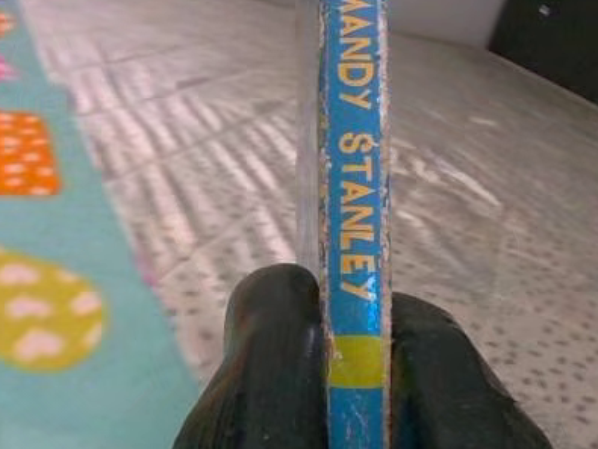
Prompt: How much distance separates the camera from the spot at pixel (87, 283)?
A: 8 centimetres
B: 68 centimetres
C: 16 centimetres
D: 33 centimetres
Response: D

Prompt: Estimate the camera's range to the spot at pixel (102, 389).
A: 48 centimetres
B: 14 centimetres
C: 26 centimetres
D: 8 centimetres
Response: C

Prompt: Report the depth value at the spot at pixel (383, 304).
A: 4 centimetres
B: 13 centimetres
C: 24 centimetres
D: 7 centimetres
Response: D

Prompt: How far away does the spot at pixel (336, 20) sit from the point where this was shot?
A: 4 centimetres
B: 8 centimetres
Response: B

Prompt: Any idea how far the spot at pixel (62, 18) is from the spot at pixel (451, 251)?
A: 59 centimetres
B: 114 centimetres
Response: A

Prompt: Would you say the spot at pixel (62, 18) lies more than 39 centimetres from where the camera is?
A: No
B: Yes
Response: B

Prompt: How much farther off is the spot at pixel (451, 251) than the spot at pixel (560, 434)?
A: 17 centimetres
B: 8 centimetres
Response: A

